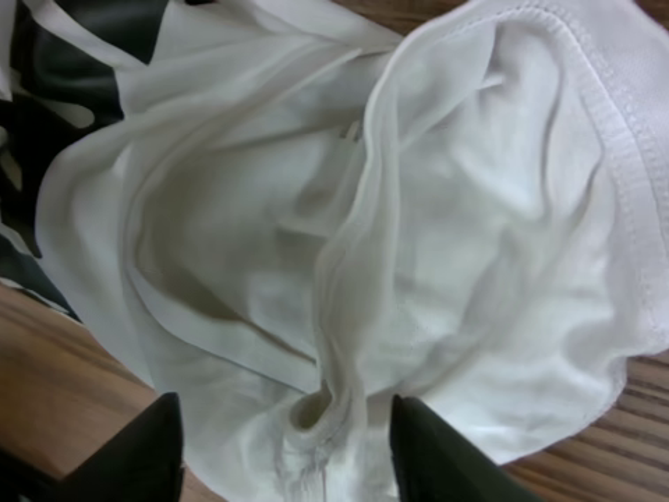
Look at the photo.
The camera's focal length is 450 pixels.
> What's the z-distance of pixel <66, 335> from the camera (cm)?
23.5cm
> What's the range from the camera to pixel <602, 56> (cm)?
11.3cm
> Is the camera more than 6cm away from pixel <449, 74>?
yep
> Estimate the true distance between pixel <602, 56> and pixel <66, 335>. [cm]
26.1cm
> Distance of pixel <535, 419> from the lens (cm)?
12.8cm
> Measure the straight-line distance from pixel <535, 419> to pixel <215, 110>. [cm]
12.5cm
